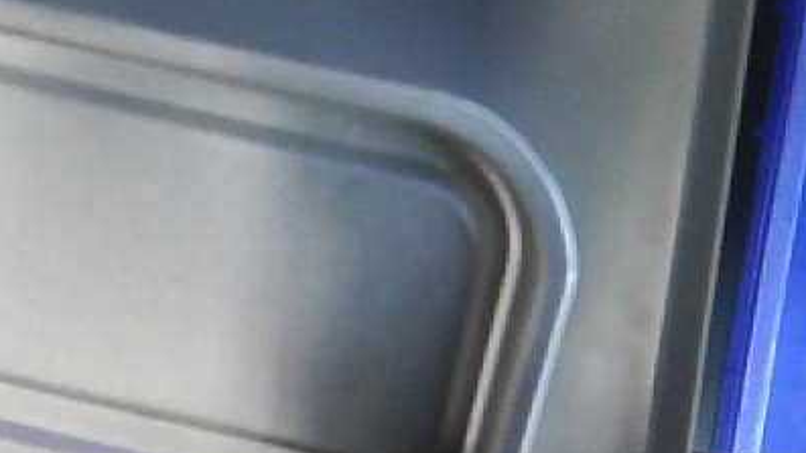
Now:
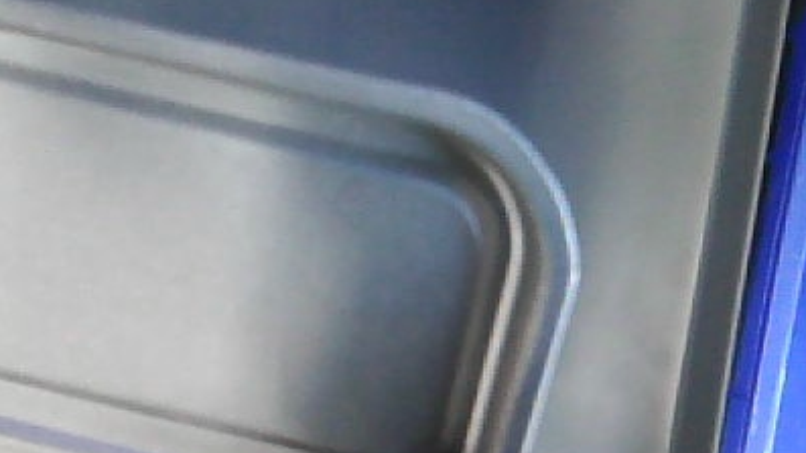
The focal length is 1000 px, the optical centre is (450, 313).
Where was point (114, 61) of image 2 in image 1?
[106, 55]
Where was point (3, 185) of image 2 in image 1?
out of view
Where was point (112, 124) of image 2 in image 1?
[106, 117]
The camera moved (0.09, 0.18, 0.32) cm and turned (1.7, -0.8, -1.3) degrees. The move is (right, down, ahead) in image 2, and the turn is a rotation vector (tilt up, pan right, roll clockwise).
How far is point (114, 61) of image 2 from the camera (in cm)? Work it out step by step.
In image 1: (106, 55)
Lens distortion: small
Without the rotation = (106, 55) rotated by (-1.7, 0.8, 1.3) degrees = (129, 80)
Shift in y = 80 - 61 = 19 px
Pixels from centre = 80 - 313 = -233 px
Depth = (focal length · move down - pixels from centre · move ahead) / shift = (1000 · 0.18 - (-233) · 0.32) / 19 = (180 - (-74.56)) / 19 = 254.56 / 19 = 13.4 cm
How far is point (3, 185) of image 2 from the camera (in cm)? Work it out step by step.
In image 1: out of view, so can't triangulate
Estimated depth ≈ 14.0 cm
